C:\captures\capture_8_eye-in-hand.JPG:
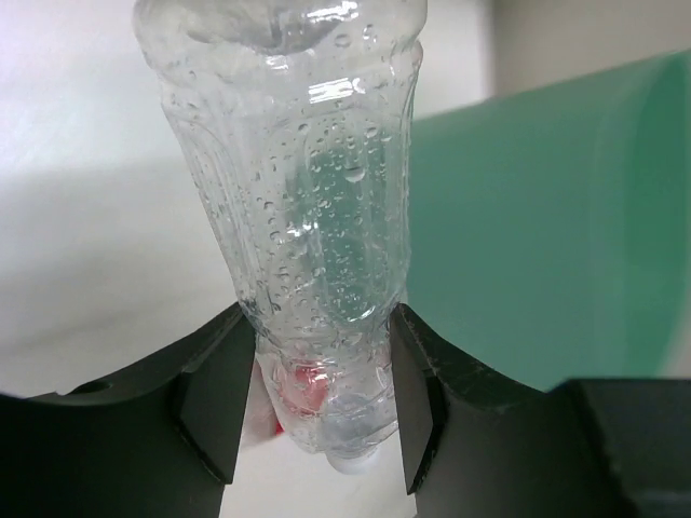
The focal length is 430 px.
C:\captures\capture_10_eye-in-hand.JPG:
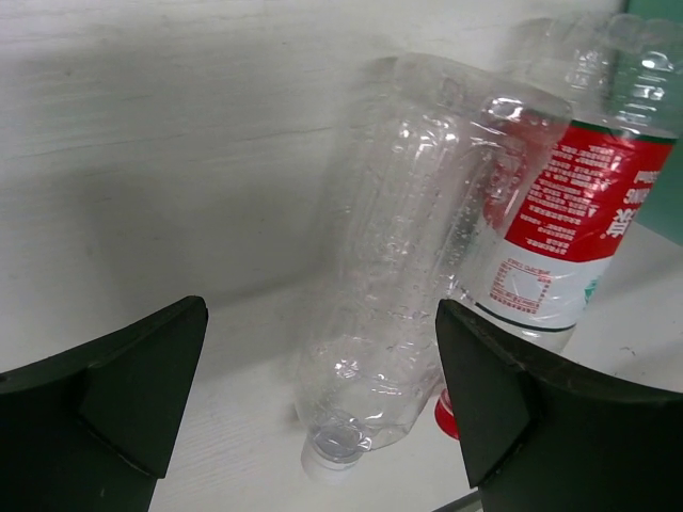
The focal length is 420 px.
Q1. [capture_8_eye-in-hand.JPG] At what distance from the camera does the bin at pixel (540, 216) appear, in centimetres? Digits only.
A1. 20.7

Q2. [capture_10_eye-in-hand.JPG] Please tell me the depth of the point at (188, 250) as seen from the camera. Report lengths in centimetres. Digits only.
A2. 17.3

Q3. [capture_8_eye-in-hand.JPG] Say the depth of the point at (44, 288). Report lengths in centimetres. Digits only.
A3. 26.2

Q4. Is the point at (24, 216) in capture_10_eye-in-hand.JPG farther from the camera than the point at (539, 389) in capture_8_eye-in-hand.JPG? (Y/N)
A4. N

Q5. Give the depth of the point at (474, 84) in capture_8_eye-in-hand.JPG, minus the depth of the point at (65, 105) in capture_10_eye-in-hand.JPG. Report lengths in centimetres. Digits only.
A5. 40.4

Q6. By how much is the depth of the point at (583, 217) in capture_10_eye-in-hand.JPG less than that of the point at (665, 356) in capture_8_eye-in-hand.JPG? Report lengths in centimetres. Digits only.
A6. 14.0

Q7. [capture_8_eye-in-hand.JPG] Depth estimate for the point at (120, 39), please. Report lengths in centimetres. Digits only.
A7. 27.1

